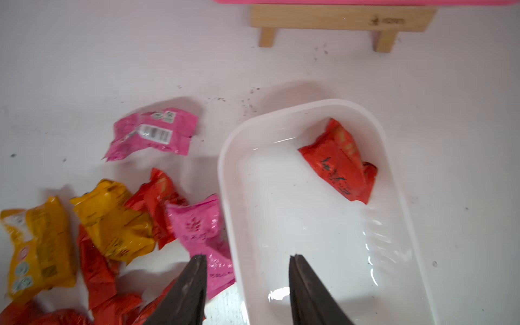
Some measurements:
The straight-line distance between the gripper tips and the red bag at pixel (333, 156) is 6 in.
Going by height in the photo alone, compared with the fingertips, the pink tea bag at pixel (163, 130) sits higher.
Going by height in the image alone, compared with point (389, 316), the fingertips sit higher.
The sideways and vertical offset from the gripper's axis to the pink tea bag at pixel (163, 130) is 4 in left and 1 in up.
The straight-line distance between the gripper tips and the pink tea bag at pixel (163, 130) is 7 in.
